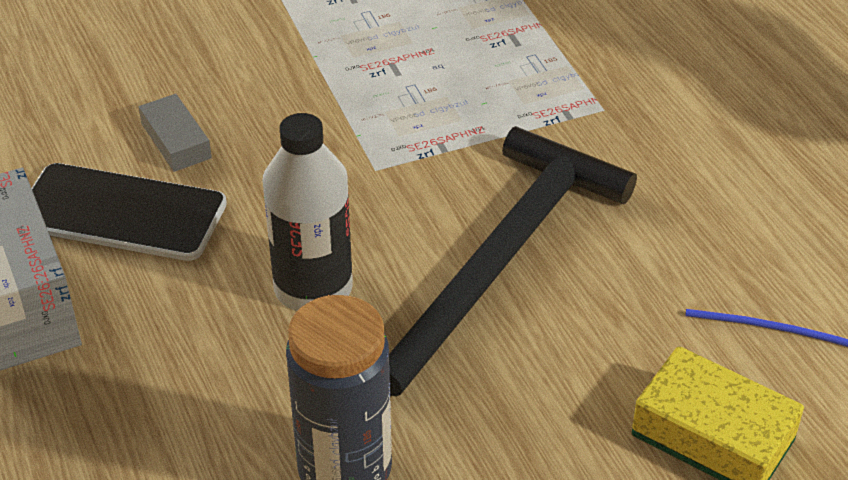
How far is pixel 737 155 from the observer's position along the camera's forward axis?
1.271m

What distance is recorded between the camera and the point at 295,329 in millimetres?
941

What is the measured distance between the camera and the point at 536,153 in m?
1.241

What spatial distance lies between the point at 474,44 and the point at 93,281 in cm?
42.0

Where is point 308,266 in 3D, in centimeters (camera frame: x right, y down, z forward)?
(-8.4, 1.9, 111.0)

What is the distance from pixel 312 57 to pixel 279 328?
1.067 ft

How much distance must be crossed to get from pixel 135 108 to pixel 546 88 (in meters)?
0.357

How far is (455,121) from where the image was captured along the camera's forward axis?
1.302 m

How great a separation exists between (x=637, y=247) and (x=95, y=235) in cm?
42.4

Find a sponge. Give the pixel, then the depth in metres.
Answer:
[716, 419], 1.026 metres

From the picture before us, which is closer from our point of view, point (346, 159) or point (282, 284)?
point (282, 284)

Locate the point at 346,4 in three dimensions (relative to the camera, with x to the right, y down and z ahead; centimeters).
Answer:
(-7.2, -22.0, 142.2)

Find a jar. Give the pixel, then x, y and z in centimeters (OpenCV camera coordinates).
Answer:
(340, 390), at (-5.1, 9.2, 93.5)

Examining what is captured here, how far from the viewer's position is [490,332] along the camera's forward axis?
3.714ft

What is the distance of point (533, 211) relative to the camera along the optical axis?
3.904 feet

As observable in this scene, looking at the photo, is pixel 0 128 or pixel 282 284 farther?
pixel 0 128

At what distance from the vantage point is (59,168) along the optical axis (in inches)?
49.17

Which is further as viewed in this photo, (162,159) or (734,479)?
(162,159)

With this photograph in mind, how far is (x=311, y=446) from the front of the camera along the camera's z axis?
0.984m
